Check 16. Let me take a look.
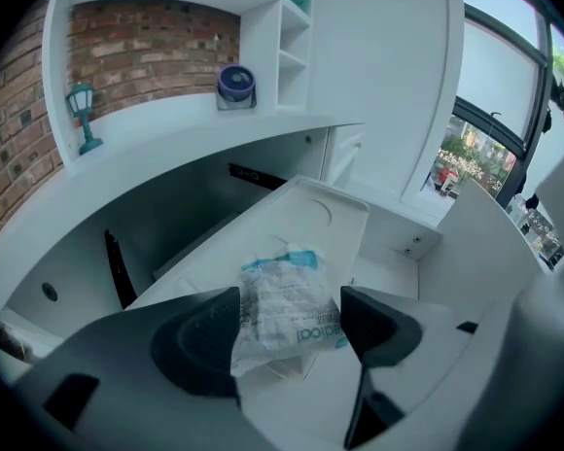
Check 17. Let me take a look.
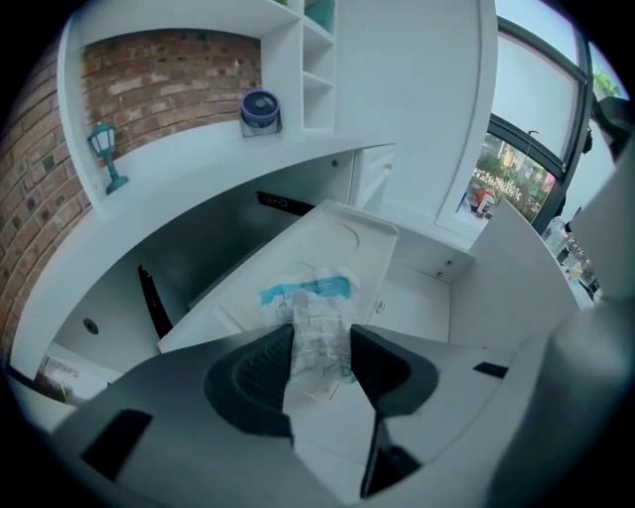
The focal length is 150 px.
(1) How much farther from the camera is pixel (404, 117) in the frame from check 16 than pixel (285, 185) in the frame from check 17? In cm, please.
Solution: 18 centimetres
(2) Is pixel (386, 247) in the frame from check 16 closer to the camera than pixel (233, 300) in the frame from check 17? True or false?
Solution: False
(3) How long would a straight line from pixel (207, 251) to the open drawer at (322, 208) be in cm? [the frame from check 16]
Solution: 17 centimetres
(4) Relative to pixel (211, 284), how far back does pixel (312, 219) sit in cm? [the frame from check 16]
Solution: 8 centimetres
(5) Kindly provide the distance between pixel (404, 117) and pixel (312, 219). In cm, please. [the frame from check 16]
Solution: 92 centimetres
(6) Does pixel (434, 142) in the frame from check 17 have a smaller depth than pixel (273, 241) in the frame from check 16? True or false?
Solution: False
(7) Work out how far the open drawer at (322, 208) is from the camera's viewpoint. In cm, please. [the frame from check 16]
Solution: 22 centimetres
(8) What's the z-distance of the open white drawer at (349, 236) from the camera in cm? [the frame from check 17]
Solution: 23 centimetres
